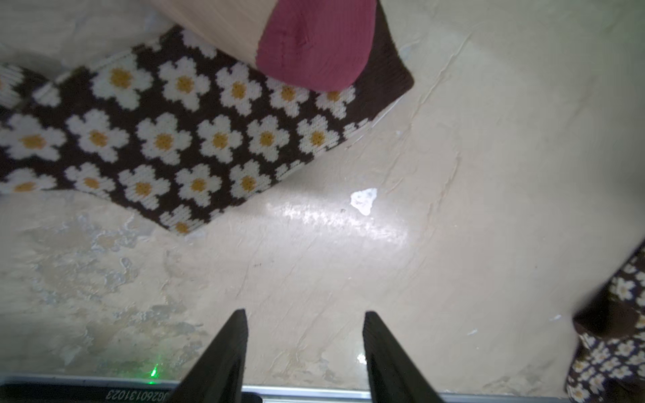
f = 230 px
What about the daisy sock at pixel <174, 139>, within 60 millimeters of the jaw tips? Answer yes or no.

no

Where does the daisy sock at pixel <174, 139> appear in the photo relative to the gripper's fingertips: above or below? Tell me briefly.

In the photo, the daisy sock at pixel <174, 139> is above the gripper's fingertips.

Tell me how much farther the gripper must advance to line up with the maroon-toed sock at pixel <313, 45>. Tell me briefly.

Still 41 millimeters.

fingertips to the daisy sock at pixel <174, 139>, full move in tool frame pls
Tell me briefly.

Shift 61 millimeters left, 64 millimeters up and 37 millimeters forward.

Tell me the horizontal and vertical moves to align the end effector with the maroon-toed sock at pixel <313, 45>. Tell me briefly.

Go 1 millimeter to the right and 97 millimeters up.

